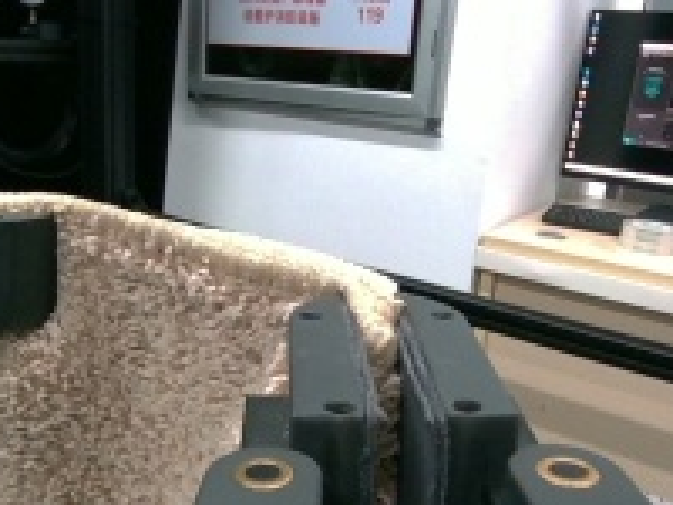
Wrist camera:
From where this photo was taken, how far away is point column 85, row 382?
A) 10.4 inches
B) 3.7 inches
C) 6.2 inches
C) 6.2 inches
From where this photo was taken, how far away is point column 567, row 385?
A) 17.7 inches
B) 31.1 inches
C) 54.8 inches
C) 54.8 inches
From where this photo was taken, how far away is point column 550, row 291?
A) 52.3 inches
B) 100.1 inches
A) 52.3 inches
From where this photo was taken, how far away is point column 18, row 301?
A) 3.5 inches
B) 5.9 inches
B) 5.9 inches
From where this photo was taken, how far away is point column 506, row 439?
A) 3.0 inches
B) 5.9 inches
A) 3.0 inches
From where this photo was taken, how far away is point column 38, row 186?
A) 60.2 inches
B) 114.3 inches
A) 60.2 inches
